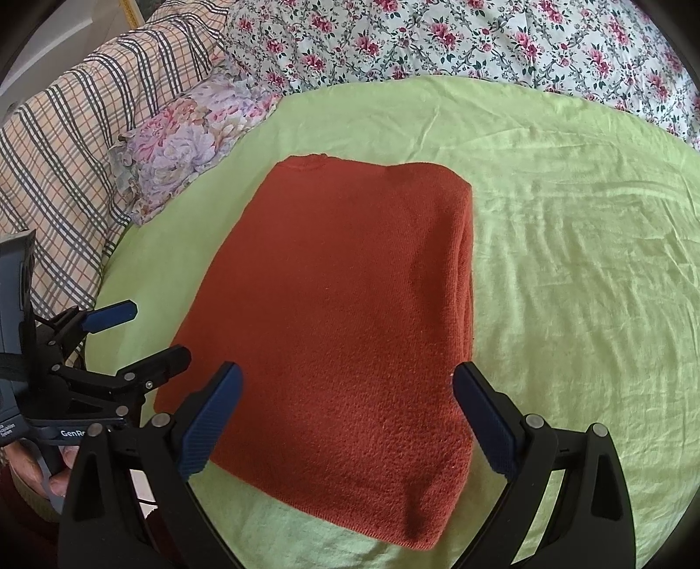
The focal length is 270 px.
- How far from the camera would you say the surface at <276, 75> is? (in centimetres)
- The depth is 48.5 cm.
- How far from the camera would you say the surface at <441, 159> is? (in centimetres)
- The depth is 28.6 cm.
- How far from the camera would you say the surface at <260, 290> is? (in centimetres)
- The depth is 19.7 cm.
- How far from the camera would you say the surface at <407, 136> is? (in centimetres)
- The depth is 32.4 cm.
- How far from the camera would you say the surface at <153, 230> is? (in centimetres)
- The depth is 41.9 cm.
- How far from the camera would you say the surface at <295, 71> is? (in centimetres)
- The depth is 46.0 cm.
